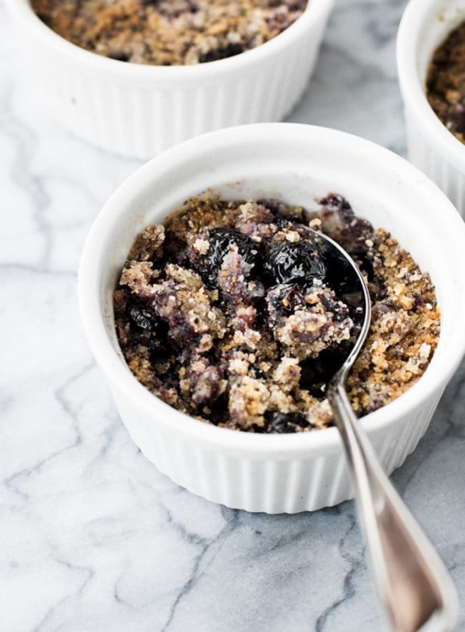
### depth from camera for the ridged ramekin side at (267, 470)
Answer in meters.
approximately 0.326 m

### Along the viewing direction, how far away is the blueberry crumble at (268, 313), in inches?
approximately 13.4 in

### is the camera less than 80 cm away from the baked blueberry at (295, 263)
yes

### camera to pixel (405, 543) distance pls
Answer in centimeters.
approximately 29.2 cm

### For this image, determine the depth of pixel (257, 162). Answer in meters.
approximately 0.365 m

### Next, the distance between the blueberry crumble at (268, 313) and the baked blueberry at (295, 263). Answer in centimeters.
approximately 1.4 cm

